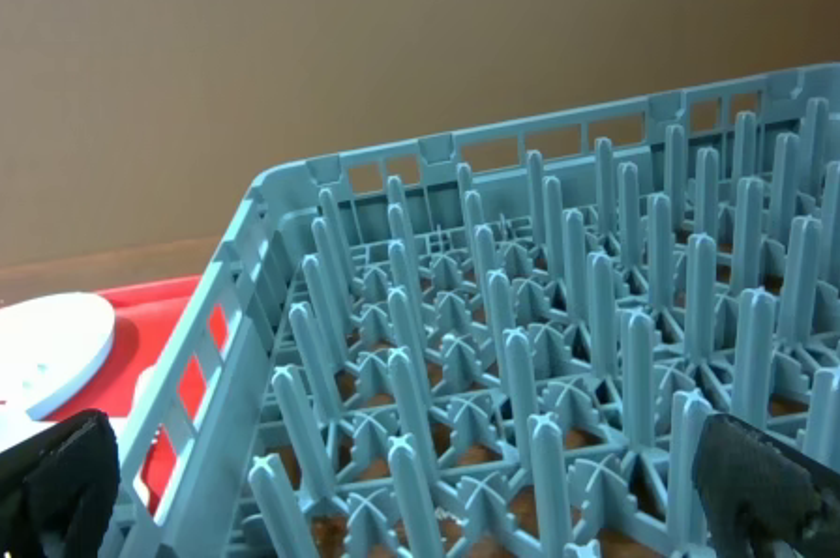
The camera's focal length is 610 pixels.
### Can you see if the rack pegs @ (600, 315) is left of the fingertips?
No.

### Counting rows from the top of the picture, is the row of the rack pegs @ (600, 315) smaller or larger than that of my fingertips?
Smaller.

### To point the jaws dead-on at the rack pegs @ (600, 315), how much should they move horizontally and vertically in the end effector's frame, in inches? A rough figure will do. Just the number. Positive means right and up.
[4, -4]

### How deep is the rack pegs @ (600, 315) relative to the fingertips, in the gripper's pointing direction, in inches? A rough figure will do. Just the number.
8

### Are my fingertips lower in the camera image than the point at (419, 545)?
No.

